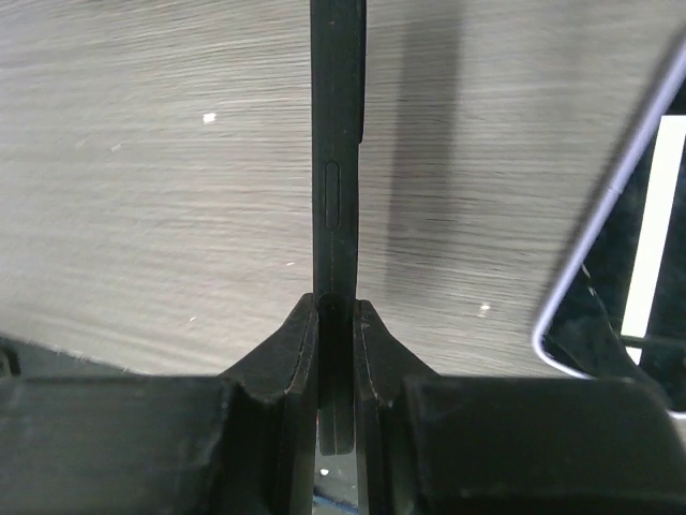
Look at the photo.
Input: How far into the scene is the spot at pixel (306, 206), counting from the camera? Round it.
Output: About 23 cm
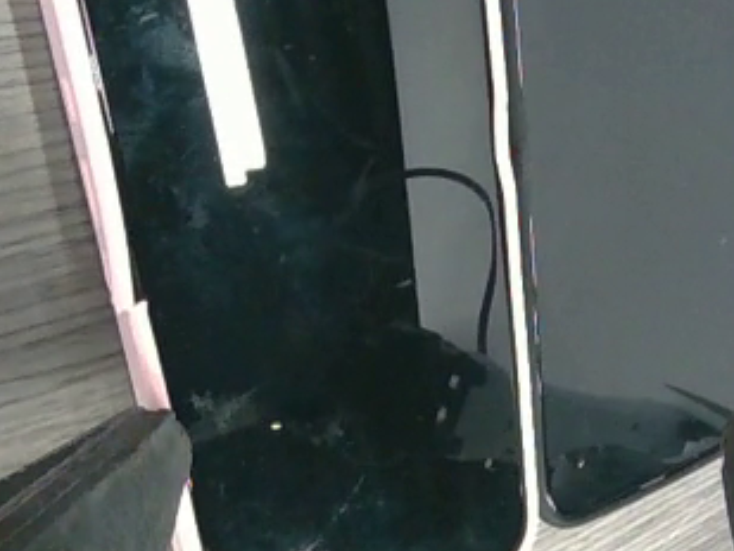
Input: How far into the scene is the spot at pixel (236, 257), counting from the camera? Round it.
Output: About 16 cm
